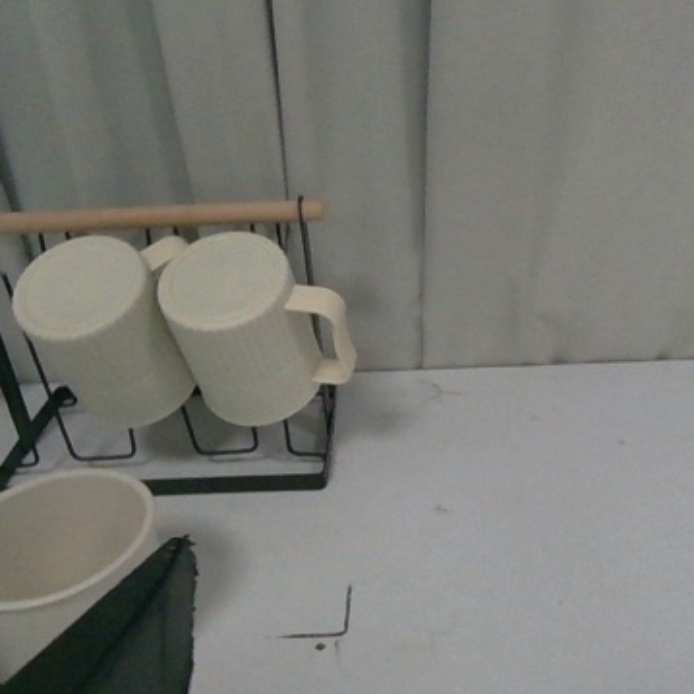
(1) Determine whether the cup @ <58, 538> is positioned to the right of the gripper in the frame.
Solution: No.
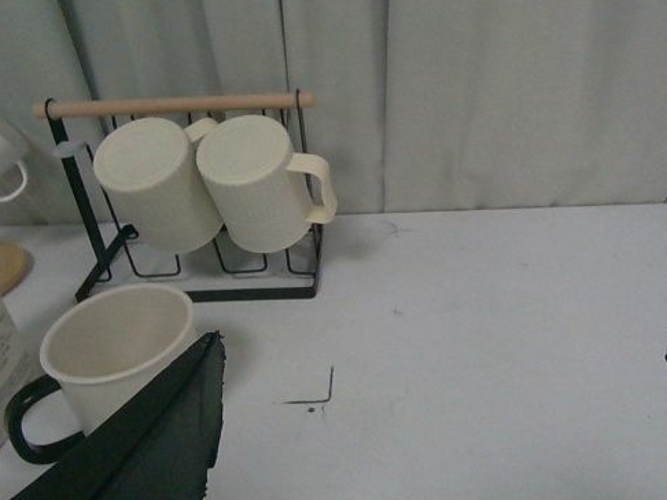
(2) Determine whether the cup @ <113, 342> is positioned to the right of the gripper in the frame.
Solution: No.
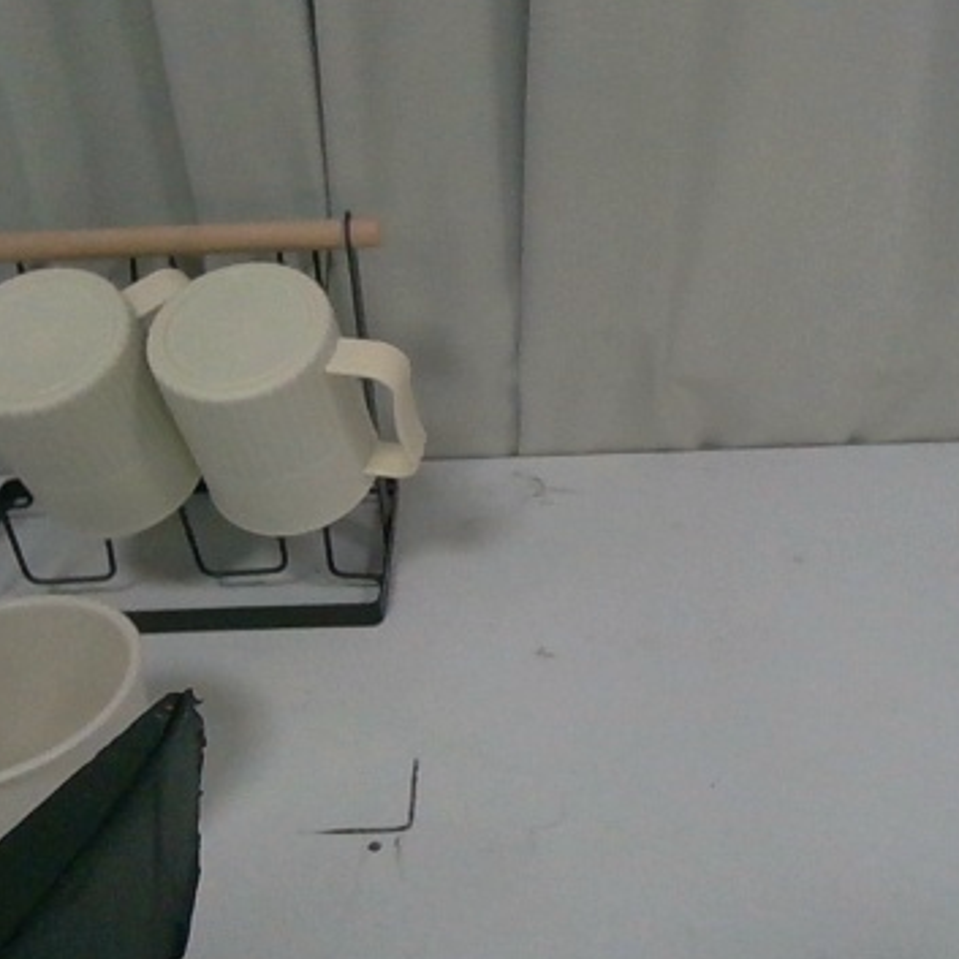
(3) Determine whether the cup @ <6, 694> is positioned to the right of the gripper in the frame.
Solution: No.
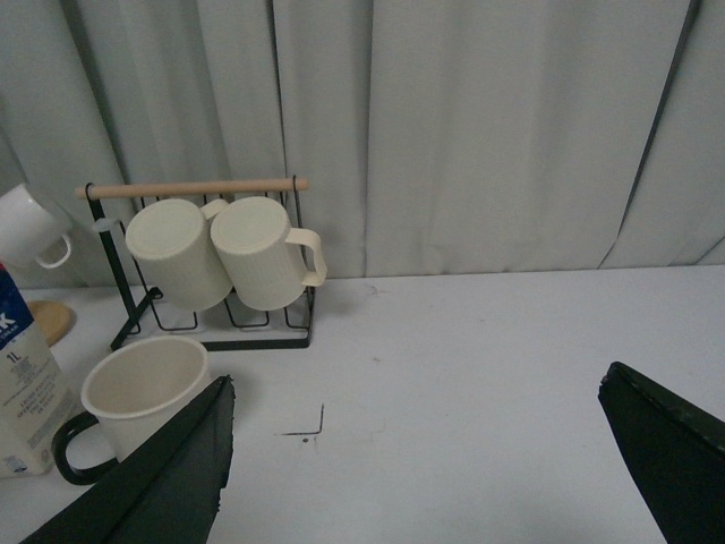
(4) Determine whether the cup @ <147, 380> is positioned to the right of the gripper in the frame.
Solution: No.
